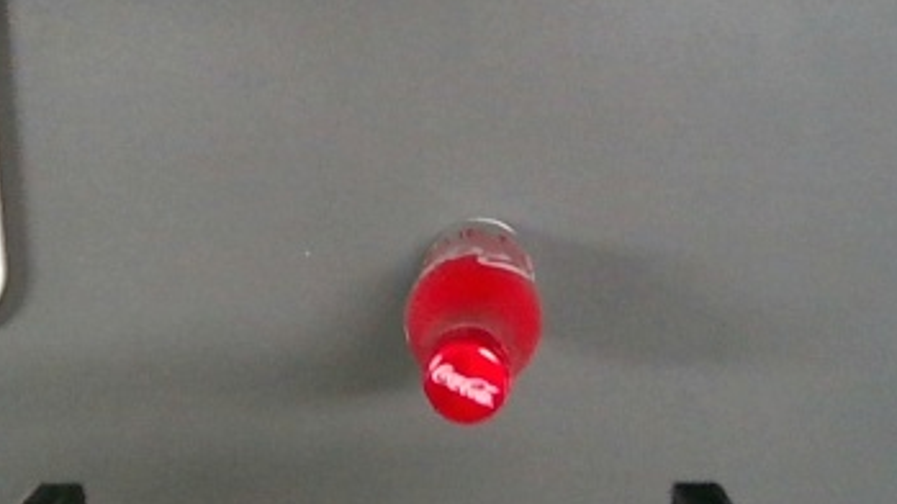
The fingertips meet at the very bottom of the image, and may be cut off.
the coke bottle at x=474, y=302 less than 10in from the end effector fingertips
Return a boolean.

True

